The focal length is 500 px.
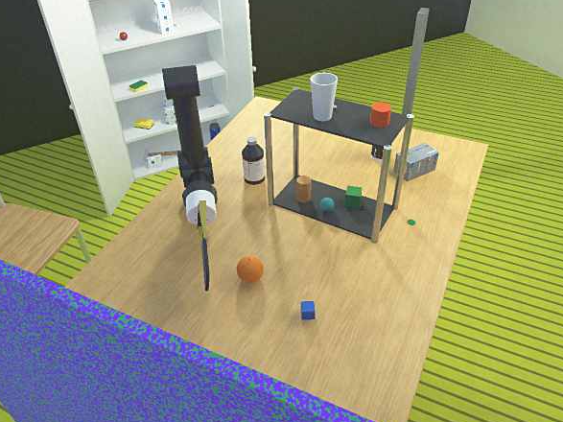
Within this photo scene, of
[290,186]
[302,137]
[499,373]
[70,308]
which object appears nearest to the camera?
[70,308]

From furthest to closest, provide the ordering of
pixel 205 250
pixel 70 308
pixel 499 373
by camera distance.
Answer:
1. pixel 499 373
2. pixel 205 250
3. pixel 70 308

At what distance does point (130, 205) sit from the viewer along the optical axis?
9.366ft

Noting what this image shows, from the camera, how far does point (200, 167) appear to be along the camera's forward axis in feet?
4.72

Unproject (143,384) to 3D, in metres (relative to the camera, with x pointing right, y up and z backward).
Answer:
(-0.195, -0.244, -0.706)

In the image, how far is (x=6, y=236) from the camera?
6.612 feet

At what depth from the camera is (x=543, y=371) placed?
2048mm

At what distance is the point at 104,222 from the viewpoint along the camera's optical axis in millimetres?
2749

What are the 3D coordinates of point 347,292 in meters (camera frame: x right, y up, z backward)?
(0.167, -0.206, -1.291)

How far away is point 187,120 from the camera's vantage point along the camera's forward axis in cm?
134.9

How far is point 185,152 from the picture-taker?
141.2cm

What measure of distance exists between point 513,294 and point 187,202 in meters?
1.68

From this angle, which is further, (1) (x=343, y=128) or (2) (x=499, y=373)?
(2) (x=499, y=373)

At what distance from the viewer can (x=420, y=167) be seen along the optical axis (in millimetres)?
1614

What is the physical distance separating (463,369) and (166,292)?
1.34 metres

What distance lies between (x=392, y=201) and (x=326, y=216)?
20.2 cm

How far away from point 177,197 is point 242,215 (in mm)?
229

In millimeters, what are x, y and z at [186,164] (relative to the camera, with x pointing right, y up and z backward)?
(-272, 133, -1429)

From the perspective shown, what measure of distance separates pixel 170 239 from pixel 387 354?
26.67 inches

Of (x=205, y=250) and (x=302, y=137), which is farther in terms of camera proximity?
(x=302, y=137)

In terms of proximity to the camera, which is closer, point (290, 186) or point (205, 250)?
point (205, 250)

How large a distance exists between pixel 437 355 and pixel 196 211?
4.263ft

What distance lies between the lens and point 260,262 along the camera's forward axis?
129.9 centimetres
